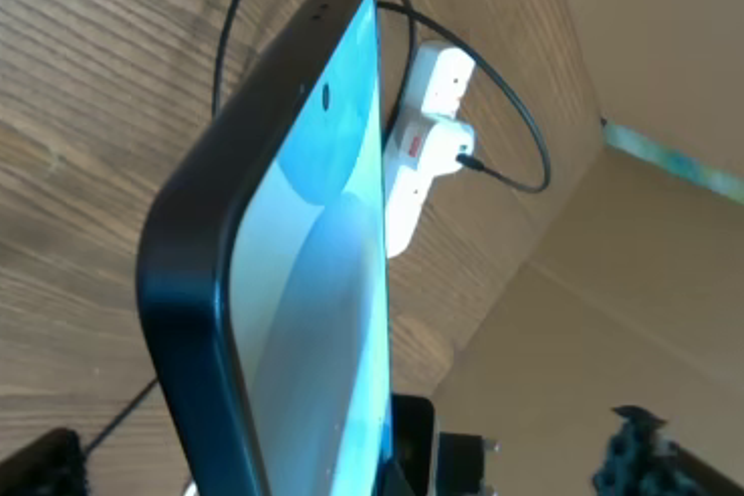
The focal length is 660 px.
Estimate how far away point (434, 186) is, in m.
0.689
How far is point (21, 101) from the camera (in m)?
0.345
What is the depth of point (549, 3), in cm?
67.2
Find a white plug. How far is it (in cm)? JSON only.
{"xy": [434, 138], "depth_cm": 54.3}
